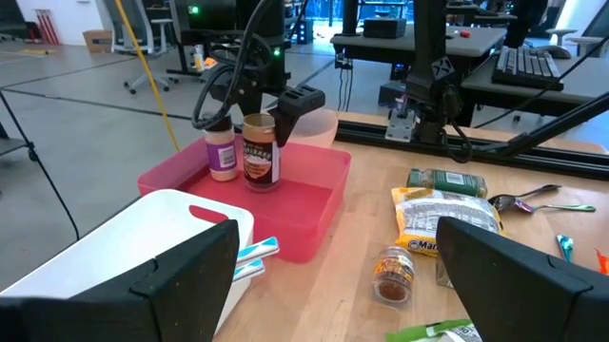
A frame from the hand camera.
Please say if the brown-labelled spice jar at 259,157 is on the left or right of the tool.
Looks like left.
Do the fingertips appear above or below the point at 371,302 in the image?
In the image, the fingertips are above the point at 371,302.
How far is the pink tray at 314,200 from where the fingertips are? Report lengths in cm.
approx 36.7 cm
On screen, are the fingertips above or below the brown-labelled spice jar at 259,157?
The fingertips appear below the brown-labelled spice jar at 259,157 in the shot.
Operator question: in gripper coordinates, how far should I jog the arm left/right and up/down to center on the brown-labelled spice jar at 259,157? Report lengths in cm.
It's 8.2 cm to the left and 7.7 cm down in the gripper's frame.
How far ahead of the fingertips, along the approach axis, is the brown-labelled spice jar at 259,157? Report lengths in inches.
I'd say 13.4 in.
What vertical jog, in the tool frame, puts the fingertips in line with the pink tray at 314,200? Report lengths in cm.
The up/down offset of the pink tray at 314,200 from the tool axis, in gripper coordinates, is 14.6 cm down.
